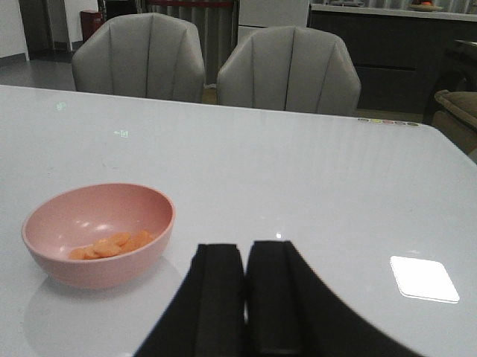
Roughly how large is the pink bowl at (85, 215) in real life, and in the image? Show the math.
True span ≈ 12.6 cm
Opposite edges: (28, 249), (172, 223)
Apparent span = sqrt((172 - 28)^2 + (249 - 223)^2) = 146 px
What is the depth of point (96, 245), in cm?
36.4
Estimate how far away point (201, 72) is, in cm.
125.8
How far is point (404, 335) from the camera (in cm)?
31.9
